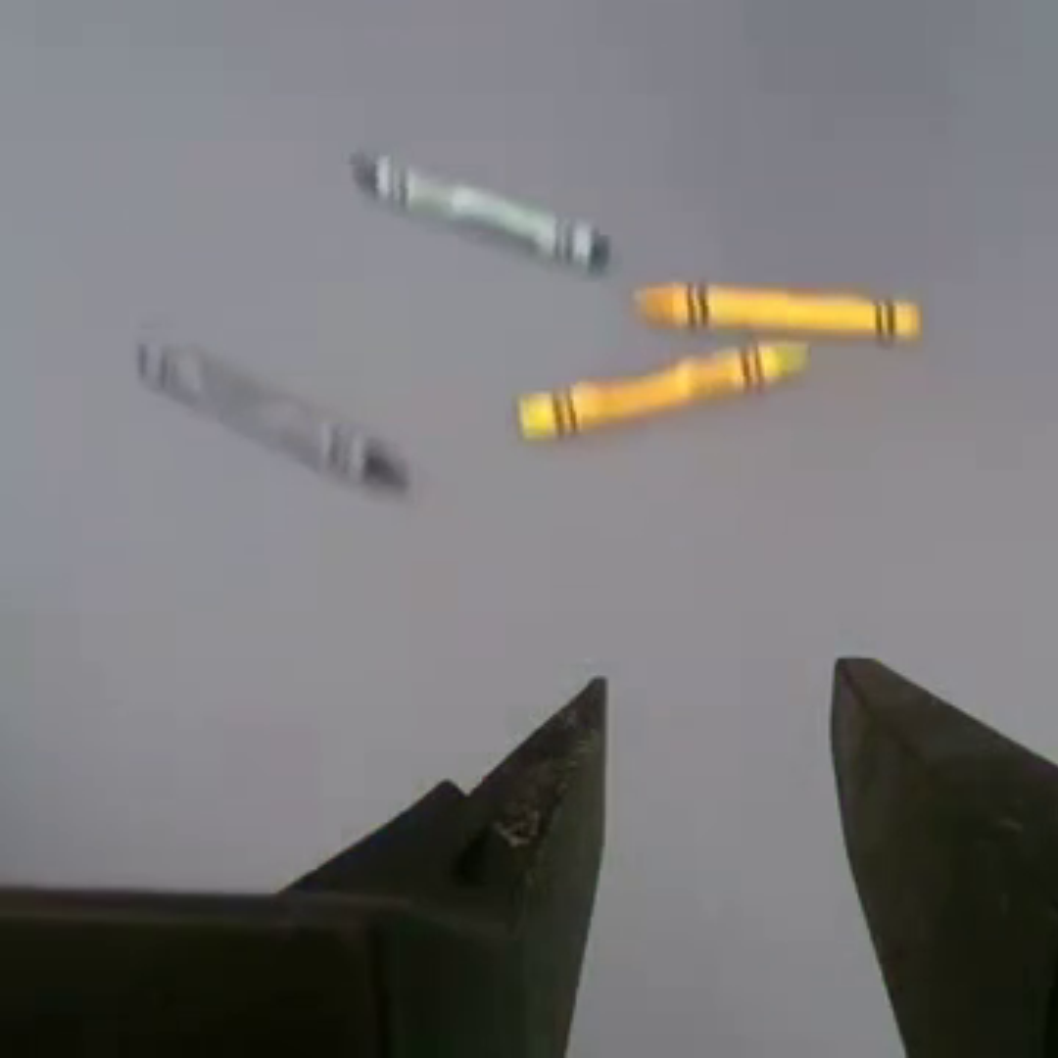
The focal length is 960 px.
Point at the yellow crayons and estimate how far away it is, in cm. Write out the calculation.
Location: (695, 383)
Opposite edges: (517, 423), (809, 354)
Span in the image = sqrt((809 - 517)**2 + (423 - 354)**2) = 300 px
Real span ~ 9.5 cm
Distance = focal length * real span / span in the image = 960 * 9.5 / 300 = 30.4 cm
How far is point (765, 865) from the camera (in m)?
0.244
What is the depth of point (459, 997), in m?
0.041
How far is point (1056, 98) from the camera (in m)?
0.355
